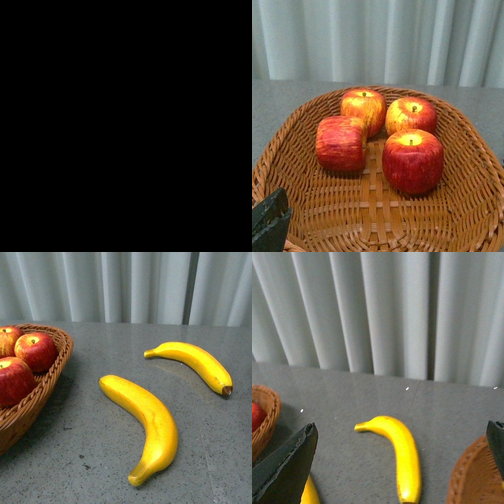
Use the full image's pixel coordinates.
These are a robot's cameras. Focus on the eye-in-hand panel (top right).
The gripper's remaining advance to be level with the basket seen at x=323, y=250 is 72 mm.
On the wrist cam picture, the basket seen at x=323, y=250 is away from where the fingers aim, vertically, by 135 mm down.
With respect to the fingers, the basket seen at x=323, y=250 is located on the left.
